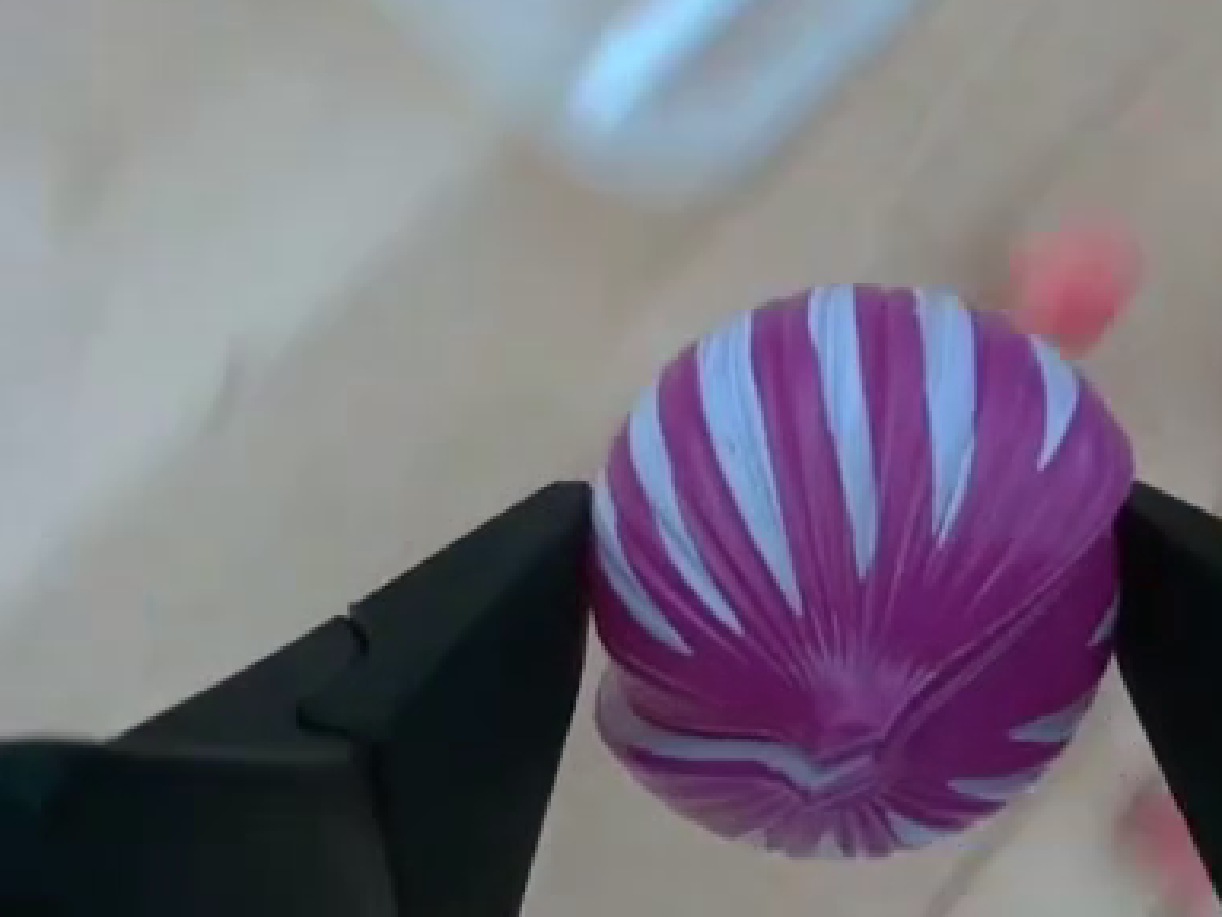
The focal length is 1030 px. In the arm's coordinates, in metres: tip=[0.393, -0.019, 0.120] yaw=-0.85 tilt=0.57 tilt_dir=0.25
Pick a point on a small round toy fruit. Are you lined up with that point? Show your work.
Small round toy fruit: pixel (857, 568)
Where the gripper would land: (857, 535)
Offset right in the picture ≈ -0.008 m
Offset up in the picture ≈ -0.003 m
Picture right, in the arm's axes = (cos(yaw), sin(yaw)) = (cos(-0.85), sin(-0.85)) = (0.660, -0.751)
Picture up, in the arm's axes = (-sin(yaw), cos(yaw)) = (0.751, 0.660)
Move = offset right × picture right + offset up × picture up = -0.008 × (0.660, -0.751) + (-0.003) × (0.751, 0.660) = (-0.008, 0.004) m
Target = tip + move = (0.393, -0.019) + (-0.008, 0.004) = (0.385, -0.015) m
Distance to move = √((-0.008)² + 0.004²) = 0.009 m
Lined up (within 0.02 m)? 0.009 < 0.02, so yes
